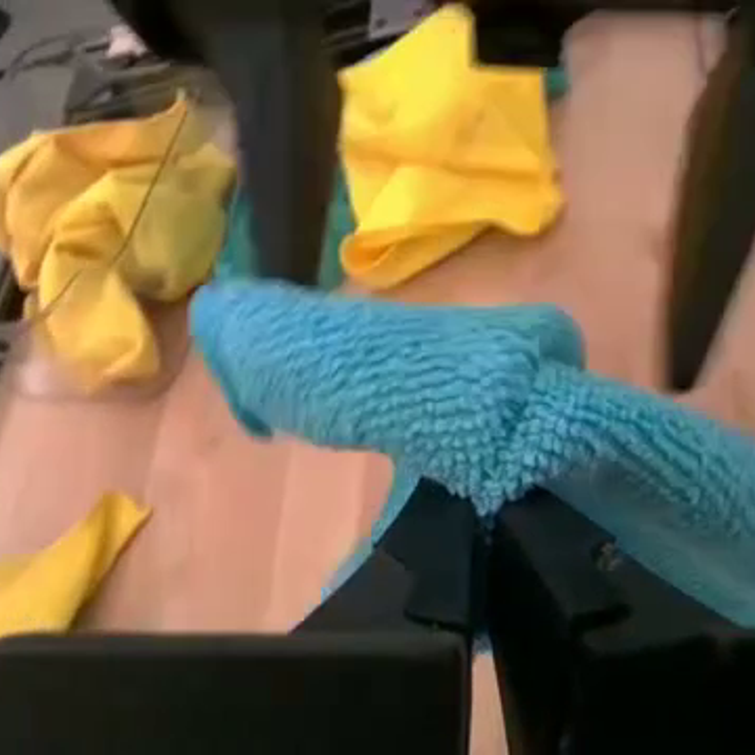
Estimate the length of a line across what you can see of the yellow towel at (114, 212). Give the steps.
True span ≈ 15.8 cm
Edge pixels: (93, 124), (153, 375)
Span in pixels = √((153 - 93)² + (375 - 124)²) = 258 px
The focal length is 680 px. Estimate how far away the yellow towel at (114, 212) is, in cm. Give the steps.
Distance from the camera = focal length · true span / span in pixels = 680 · 15.8 / 258 = 41.6 cm
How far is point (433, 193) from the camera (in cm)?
39.1
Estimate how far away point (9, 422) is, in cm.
47.3
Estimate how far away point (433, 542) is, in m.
0.075
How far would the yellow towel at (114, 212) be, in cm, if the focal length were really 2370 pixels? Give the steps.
Distance from the camera = focal length · true span / span in pixels = 2370 · 15.8 / 258 = 145.1 cm
